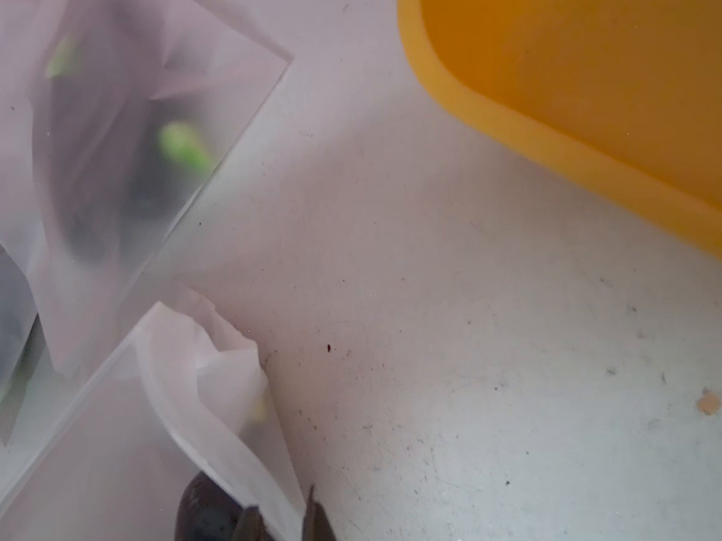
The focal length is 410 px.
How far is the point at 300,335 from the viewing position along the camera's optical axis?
22.2 cm

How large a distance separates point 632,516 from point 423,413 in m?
0.08

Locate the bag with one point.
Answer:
[77,529]

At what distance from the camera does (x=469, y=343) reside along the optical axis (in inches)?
7.44

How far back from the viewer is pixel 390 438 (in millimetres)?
199

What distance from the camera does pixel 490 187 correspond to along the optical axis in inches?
7.55

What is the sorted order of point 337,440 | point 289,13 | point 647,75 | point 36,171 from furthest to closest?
point 36,171, point 289,13, point 337,440, point 647,75

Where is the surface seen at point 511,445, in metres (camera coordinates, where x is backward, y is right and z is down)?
(-0.180, 0.060, 0.068)

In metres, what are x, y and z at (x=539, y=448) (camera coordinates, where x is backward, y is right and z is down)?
(-0.176, 0.069, 0.067)

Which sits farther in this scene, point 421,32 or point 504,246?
point 504,246

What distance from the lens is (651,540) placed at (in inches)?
6.32

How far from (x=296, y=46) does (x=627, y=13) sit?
0.497 feet

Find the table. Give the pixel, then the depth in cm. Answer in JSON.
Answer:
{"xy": [544, 435], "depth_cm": 17.6}

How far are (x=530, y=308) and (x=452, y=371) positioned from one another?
40 millimetres

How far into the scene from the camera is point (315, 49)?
234 millimetres

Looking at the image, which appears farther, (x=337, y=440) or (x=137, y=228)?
(x=137, y=228)

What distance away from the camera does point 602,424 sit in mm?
169

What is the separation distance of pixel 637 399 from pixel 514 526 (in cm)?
6.6

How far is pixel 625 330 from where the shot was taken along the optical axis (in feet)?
0.56
